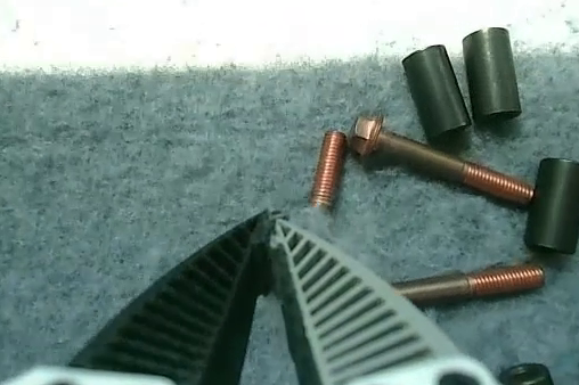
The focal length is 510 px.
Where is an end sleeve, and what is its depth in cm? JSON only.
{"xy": [559, 205], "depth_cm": 19.1}
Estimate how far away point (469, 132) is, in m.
0.210
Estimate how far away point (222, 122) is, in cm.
21.7
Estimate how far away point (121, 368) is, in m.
0.081
